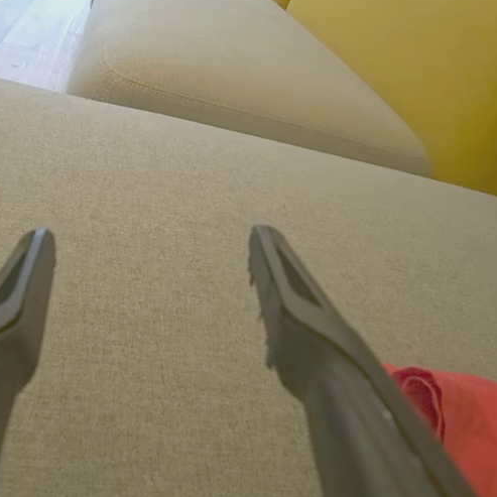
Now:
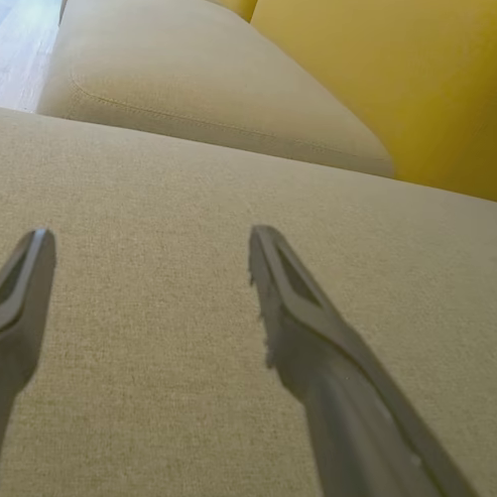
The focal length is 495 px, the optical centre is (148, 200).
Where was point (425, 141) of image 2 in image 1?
[467, 141]
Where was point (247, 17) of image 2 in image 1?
[283, 4]
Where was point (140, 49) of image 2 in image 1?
[174, 33]
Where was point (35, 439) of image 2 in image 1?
[59, 436]
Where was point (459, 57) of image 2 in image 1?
out of view
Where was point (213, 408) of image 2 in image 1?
[245, 414]
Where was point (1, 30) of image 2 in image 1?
[32, 8]
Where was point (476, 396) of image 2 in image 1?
out of view
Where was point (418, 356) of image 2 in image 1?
[462, 370]
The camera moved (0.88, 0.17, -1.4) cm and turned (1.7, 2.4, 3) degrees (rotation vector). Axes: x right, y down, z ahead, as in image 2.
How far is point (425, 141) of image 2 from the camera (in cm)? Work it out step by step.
In image 1: (467, 141)
Lens distortion: small
Without the rotation = (467, 141) rotated by (-1.7, -2.4, -3) degrees = (434, 142)
Parallax in x = 434 - 425 = 9 px, too small to triangulate
Estimated depth ≈ 80.1 cm
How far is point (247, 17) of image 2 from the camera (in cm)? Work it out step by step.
In image 1: (283, 4)
Lens distortion: small
Without the rotation = (283, 4) rotated by (-1.7, -2.4, -3) degrees = (250, 17)
Parallax in x = 250 - 247 = 3 px, too small to triangulate
Estimated depth ≈ 177.2 cm
